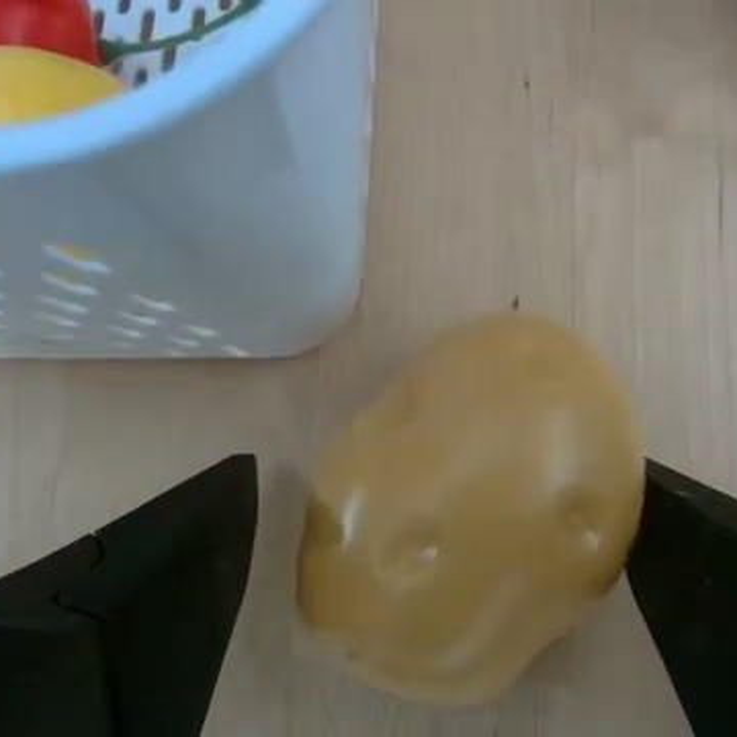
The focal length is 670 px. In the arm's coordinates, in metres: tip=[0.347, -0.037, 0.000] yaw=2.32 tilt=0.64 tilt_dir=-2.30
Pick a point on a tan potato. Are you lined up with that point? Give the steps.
Tan potato: at (467, 502)
Going straight down, the gripper lands at: (436, 490)
Gap right in the image ≈ 0.003 m
Gap up in the image ≈ -0.004 m
Image right, in the arm's axes = (cos(yaw), sin(yaw)) = (cos(2.32), sin(2.32)) = (-0.681, 0.732)
Image up, in the arm's axes = (-sin(yaw), cos(yaw)) = (-0.732, -0.681)
Move = gap right × image right + gap up × image up = 0.003 × (-0.681, 0.732) + (-0.004) × (-0.732, -0.681) = (0.001, 0.005) m
Target = tip + move = (0.347, -0.037) + (0.001, 0.005) = (0.348, -0.032) m
Distance to move = √(0.001² + 0.005²) = 0.005 m
Lined up (within 0.02 m)? 0.005 < 0.02, so yes
